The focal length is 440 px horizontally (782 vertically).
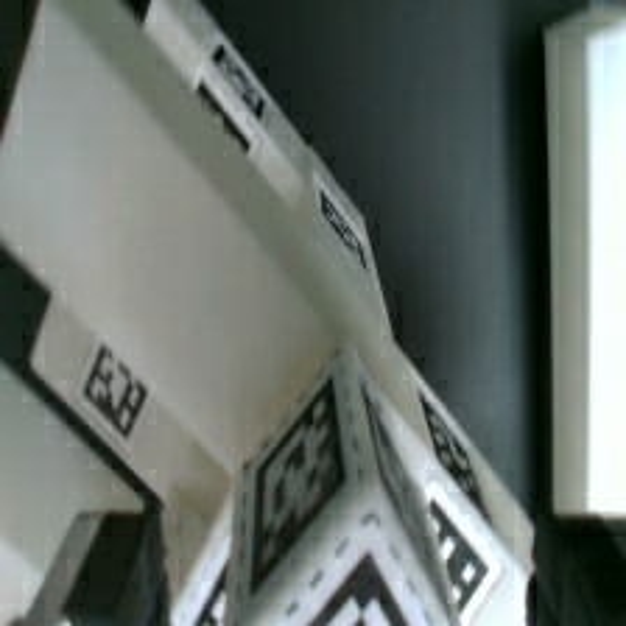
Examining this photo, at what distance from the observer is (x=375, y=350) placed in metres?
0.117

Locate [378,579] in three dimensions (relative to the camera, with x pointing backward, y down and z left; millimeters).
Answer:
(-71, 25, -10)

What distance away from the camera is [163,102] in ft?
0.314

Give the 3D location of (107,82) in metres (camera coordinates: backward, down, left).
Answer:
(-0.087, -0.025, 0.041)

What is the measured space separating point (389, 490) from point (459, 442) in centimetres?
6.4

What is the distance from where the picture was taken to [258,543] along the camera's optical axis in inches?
3.29

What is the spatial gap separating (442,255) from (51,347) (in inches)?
6.60

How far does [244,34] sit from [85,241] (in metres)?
0.103

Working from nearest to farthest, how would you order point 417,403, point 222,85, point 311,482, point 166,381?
1. point 311,482
2. point 166,381
3. point 417,403
4. point 222,85

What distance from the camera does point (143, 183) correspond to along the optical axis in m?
0.092

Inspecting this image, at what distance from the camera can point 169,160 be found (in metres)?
0.091

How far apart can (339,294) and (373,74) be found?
83mm

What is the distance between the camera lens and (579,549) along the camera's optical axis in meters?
0.073

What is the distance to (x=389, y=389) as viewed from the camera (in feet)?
0.364

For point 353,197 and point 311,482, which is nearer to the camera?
point 311,482

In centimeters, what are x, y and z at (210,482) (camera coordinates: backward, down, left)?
(-20.0, 4.4, 4.8)

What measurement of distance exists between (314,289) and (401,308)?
0.349 ft

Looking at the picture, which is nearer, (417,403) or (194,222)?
(194,222)

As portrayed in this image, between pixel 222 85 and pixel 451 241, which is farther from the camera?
pixel 451 241

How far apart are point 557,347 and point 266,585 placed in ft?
0.564

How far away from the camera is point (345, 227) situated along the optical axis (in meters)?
0.170

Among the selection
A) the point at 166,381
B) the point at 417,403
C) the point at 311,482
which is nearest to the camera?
the point at 311,482

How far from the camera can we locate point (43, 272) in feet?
0.312
